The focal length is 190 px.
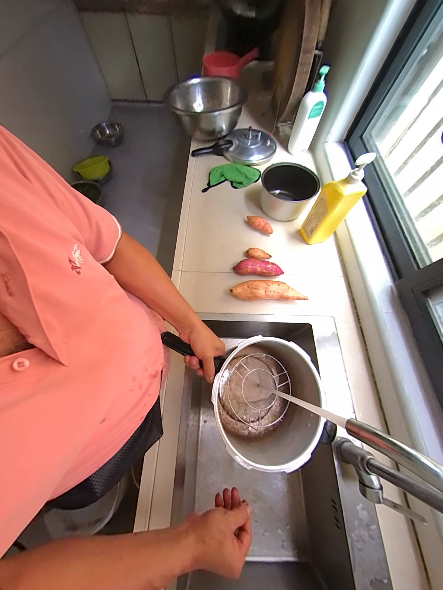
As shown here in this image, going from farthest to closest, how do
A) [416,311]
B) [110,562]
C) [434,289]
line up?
1. [416,311]
2. [434,289]
3. [110,562]

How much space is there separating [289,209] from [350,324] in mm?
431

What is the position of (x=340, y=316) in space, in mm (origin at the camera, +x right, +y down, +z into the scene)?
(370, 66, 595)

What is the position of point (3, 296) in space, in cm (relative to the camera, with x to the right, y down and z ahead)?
(-15.9, 0.1, 14.0)

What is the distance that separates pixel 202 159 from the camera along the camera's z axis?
88.3 cm

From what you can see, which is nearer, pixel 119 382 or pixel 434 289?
pixel 119 382

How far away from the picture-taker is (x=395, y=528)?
401 mm

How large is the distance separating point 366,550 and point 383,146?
1.330 metres

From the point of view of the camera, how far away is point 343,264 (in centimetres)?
67.7

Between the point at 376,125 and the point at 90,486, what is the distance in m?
1.339

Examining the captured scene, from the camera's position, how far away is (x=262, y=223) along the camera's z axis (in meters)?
0.687

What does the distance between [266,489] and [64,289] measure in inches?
30.40

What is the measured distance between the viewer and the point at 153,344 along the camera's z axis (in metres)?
0.358

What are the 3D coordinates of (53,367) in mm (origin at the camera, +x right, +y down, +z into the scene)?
(-158, 68, 180)

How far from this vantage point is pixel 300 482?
0.583 meters

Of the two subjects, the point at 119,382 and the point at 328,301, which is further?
the point at 328,301

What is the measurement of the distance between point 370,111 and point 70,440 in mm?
1188

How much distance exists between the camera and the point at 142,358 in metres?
0.319

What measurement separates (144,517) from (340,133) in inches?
56.90

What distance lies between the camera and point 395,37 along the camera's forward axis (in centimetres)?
57.6

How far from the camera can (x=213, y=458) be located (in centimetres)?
61.5

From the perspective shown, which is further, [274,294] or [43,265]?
[274,294]

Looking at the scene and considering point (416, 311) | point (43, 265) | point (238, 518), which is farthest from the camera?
point (416, 311)
